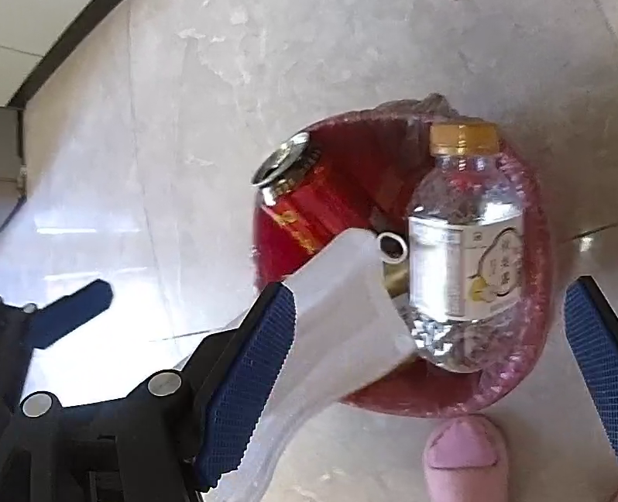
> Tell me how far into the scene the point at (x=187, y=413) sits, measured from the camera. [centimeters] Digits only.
8.5
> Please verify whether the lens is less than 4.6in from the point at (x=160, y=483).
yes
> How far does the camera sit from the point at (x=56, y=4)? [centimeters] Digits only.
81.1
